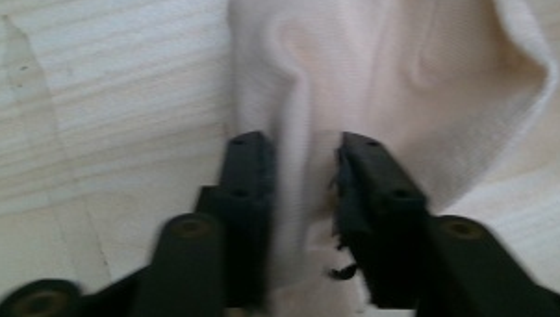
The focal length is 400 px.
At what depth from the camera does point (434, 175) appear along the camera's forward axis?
0.101 metres

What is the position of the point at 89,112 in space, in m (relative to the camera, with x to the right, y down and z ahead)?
(-0.055, -0.014, 0.115)

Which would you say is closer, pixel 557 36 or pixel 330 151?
pixel 330 151

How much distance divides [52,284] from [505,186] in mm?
124

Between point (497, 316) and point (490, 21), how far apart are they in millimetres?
75

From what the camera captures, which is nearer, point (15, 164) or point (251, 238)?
point (251, 238)

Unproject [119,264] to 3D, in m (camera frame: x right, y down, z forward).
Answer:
(-0.047, 0.031, 0.118)

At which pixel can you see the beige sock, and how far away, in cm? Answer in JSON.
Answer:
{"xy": [392, 63], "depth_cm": 10.2}

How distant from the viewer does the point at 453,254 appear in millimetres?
66

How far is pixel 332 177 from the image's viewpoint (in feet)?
0.325

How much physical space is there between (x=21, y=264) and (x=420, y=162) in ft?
0.378

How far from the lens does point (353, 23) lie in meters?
0.098

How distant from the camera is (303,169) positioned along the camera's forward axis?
0.097 meters

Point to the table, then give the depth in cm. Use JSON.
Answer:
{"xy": [60, 43], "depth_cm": 11.3}

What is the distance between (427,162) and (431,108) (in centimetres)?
1.4

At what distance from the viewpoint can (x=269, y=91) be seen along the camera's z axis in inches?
3.78

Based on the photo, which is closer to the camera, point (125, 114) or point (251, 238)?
point (251, 238)

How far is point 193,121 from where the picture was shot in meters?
0.118

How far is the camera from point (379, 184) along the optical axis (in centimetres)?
8.0
